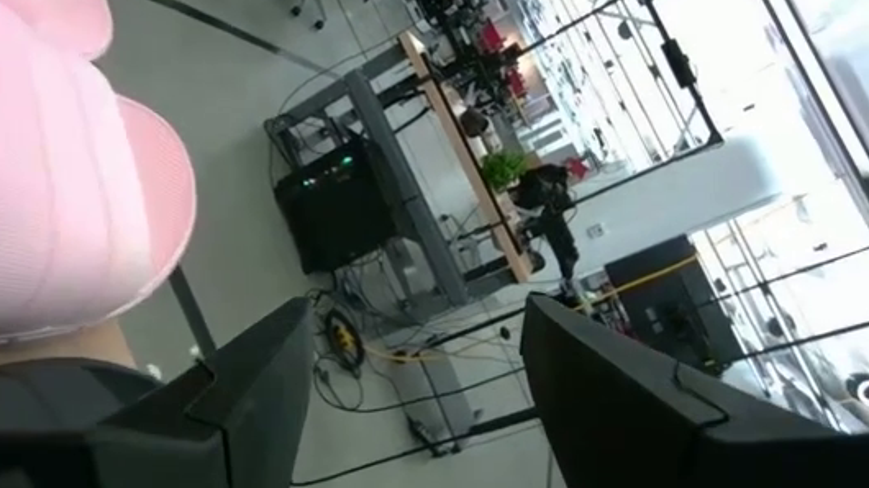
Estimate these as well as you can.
**Left of the end effector or right of it, where's the pink slide at (x=18, y=177)?**
left

**What is the forward (approach-axis) distance from the jaw tips to the pink slide at (x=18, y=177) in mm?**
25 mm

